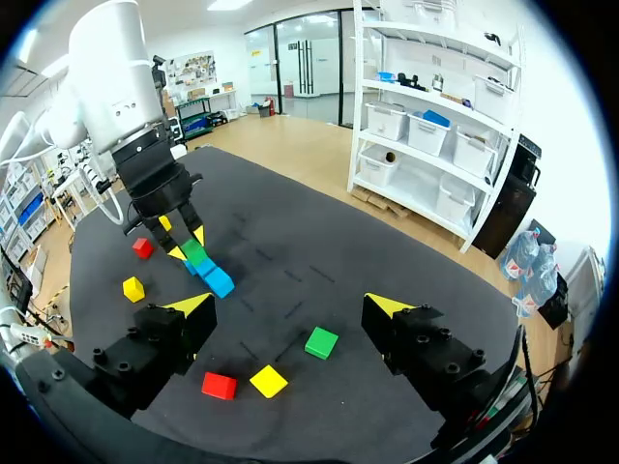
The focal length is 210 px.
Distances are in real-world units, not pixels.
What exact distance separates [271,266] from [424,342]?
0.293 m

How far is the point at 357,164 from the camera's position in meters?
1.579

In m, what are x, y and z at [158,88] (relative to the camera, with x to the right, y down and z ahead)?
(-1.388, -1.377, 1.348)

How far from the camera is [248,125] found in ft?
10.970

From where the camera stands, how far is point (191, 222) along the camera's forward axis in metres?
0.275

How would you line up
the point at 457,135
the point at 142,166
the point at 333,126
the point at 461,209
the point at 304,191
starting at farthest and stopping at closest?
the point at 333,126 > the point at 461,209 > the point at 457,135 > the point at 304,191 > the point at 142,166

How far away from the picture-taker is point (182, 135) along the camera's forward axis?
8.714ft

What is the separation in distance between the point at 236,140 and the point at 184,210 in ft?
9.447

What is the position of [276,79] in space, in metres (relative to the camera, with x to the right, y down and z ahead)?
(-0.394, -2.831, 3.230)

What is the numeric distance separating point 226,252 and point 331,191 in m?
1.489

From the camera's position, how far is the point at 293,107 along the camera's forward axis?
3480mm

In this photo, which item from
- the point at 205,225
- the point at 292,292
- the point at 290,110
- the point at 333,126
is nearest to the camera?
the point at 292,292

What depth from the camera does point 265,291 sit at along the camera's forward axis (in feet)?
0.976

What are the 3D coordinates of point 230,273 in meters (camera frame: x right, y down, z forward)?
(-0.109, 0.080, 0.323)

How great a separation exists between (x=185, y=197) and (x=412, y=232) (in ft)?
4.947

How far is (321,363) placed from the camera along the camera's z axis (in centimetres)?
21.3

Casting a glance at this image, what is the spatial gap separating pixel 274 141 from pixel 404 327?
286.9 centimetres

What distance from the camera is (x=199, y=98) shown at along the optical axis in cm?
283.9

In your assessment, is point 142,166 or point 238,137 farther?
point 238,137

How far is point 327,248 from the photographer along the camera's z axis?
355 mm

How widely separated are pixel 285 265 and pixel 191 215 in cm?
17.0

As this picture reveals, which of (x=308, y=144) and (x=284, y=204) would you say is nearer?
(x=284, y=204)

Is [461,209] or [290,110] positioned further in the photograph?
[290,110]
